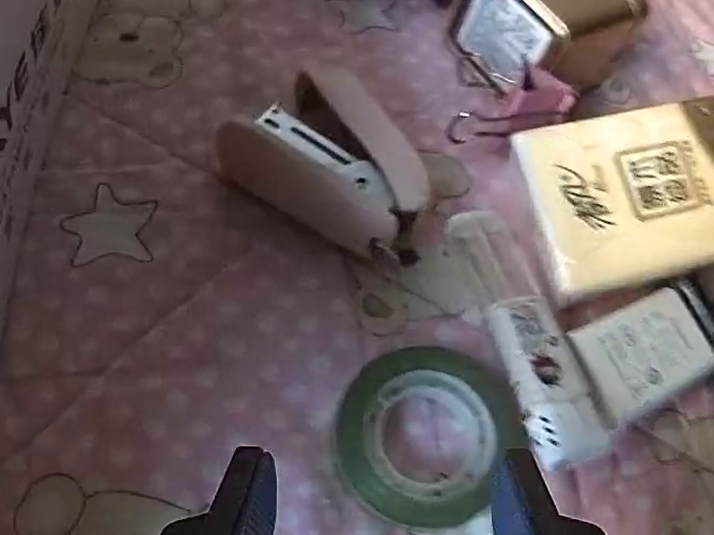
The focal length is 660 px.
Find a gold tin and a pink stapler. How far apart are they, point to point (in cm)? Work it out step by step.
Gold tin: pixel (548, 3), depth ≈ 19.2 cm
Pink stapler: pixel (329, 162), depth ≈ 17.9 cm
Difference across the image ≈ 8.9 cm
Depth difference = 19.2 - 17.9 = 1.3 cm
Straight-line distance = sqrt(difference across the image^2 + depth difference^2) = sqrt(8.9^2 + 1.3^2) = 9.0 cm
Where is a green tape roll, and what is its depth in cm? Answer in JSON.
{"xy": [441, 375], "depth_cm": 17.4}
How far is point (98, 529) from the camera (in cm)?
14.2
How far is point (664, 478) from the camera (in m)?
0.179
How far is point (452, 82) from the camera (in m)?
0.228
